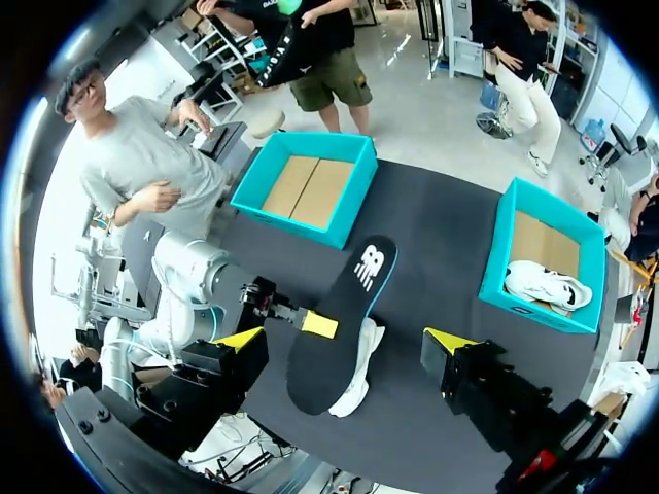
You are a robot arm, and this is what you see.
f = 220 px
Between the insole located at (340, 309) and the point at (307, 258), what's closest to the camera?
the insole located at (340, 309)
Please give distance of the insole located at (340, 309) from the point at (307, 258).
0.39 metres
The point at (333, 159) — depth?
0.70 metres
Less than 4 metres from the camera: is that where the point at (408, 119) is? True or false?
true
Tell me which of the point at (220, 90) and the point at (503, 189) sits nearer to the lens.
the point at (503, 189)
